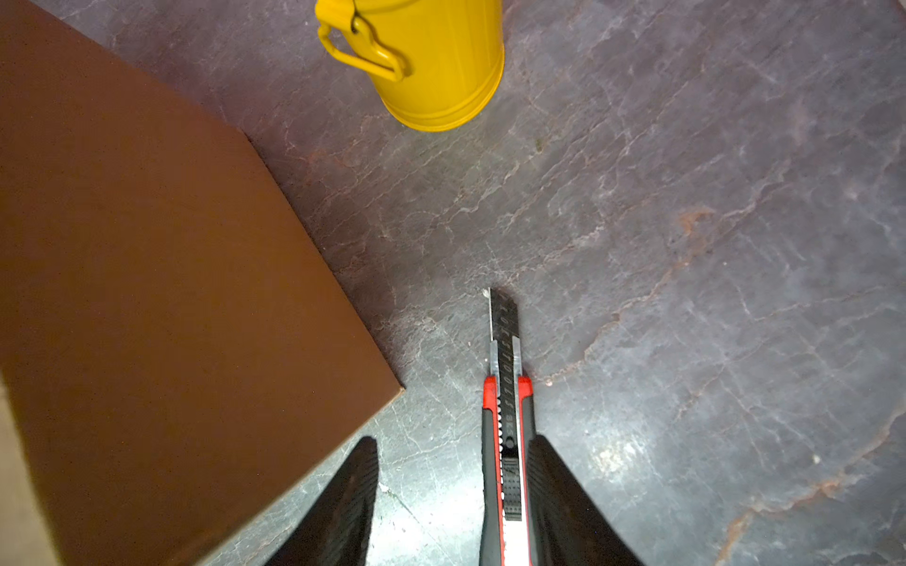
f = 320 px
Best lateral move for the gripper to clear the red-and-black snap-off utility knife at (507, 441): left.
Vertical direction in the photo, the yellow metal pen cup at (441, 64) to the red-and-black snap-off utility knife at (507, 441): down.
